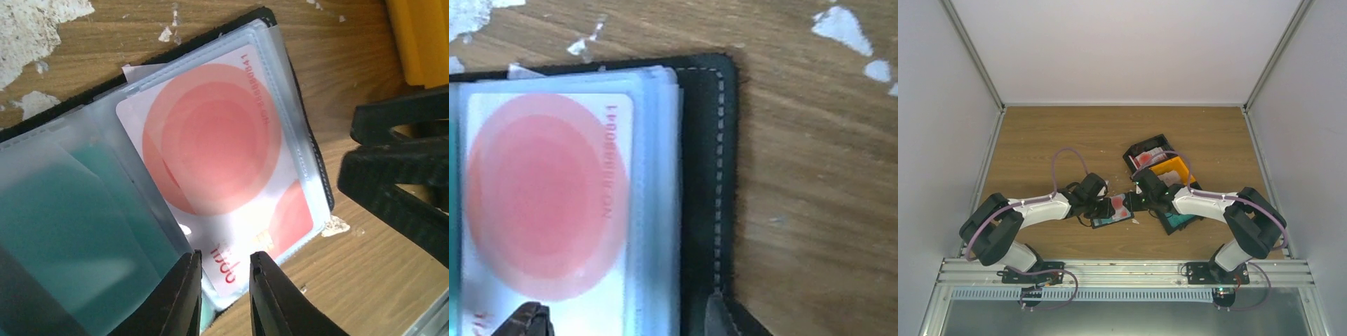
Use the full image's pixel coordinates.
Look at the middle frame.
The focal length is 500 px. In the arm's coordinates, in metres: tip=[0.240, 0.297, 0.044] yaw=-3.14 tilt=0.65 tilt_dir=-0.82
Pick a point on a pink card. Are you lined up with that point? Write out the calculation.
Pink card: at (547, 194)
Spot straight below the gripper: (673, 301)
Error right in the image ≈ -0.033 m
Error up in the image ≈ 0.024 m
Image right, in the arm's axes = (cos(yaw), sin(yaw)) = (cos(-3.14), sin(-3.14)) = (-1.000, -0.002)
Image up, in the arm's axes = (-sin(yaw), cos(yaw)) = (0.002, -1.000)
Move = error right · image right + error up · image up = -0.033 · (-1.000, -0.002) + 0.024 · (0.002, -1.000) = (0.033, -0.024) m
New position = tip + move = (0.240, 0.297) + (0.033, -0.024) = (0.273, 0.273) m
Length of the move = √(0.033² + (-0.024)²) = 0.041 m
Lined up (within 0.02 m)? 0.041 ≥ 0.02, so no
